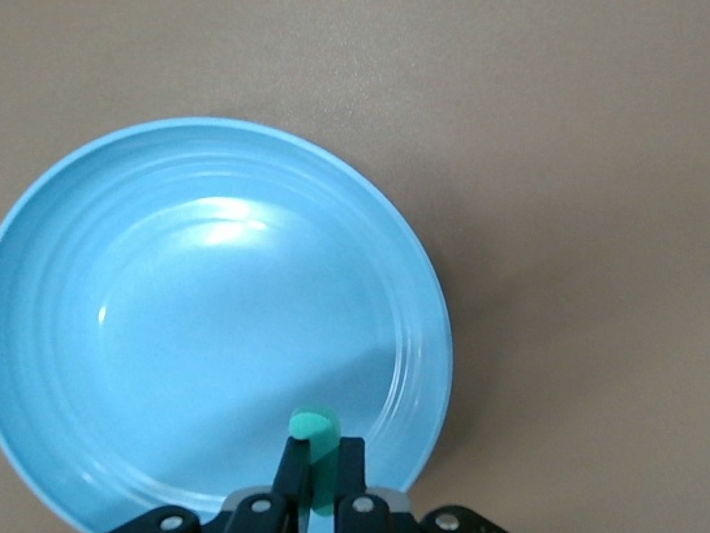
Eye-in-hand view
How far is it from point column 657, row 151 over to point column 3, row 24 (centimetres)? Just the number.
27.9
How far is it from point column 25, row 322 over to point column 357, row 150 (centimetres)? Just the number.
16.1
How far is it from point column 133, row 370 over to point column 395, row 381 (centimetres)? Just the number.
11.7
Does the gap between the lens and point column 395, row 381 exceed 50 centimeters?
no
How far from the camera would you say point column 357, row 150 is (centimetres)? Just the number.
21.6
Estimate depth: point column 133, row 370. I need it in centimetres. Just the number.
22.6
